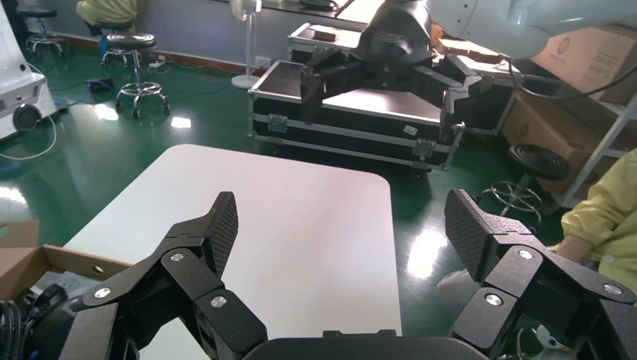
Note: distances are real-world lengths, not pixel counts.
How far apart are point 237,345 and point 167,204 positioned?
2.161 ft

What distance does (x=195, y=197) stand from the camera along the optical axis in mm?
693

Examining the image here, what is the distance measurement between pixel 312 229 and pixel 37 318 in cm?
43.1

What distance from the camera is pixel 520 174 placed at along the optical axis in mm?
2328

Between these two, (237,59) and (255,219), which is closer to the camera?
(255,219)

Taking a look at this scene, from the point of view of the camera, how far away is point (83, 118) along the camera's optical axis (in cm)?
228.0

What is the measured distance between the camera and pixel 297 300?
1.726ft

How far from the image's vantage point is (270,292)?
53.3cm

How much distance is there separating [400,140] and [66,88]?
2.667m

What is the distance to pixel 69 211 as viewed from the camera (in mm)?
1588

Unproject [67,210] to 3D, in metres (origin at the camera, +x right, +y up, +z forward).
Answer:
(-1.236, -0.130, 1.587)

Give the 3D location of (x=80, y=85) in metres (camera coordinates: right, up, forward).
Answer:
(-2.008, 0.831, 2.715)

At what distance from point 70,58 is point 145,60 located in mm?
750

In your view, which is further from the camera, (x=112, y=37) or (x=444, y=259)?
(x=112, y=37)

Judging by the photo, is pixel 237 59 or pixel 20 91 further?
pixel 237 59

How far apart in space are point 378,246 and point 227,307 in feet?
1.884

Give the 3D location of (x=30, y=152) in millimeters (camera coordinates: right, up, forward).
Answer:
(-1706, 186, 1911)

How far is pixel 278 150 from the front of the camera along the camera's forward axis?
2121 millimetres

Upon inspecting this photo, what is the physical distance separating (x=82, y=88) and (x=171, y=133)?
1107 millimetres

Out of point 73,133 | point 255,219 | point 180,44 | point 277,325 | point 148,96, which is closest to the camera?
point 277,325

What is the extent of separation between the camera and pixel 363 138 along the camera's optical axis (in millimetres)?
1944

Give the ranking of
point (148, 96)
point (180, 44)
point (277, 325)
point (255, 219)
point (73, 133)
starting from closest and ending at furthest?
point (277, 325)
point (255, 219)
point (73, 133)
point (148, 96)
point (180, 44)

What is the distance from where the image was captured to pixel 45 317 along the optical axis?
1.386 ft
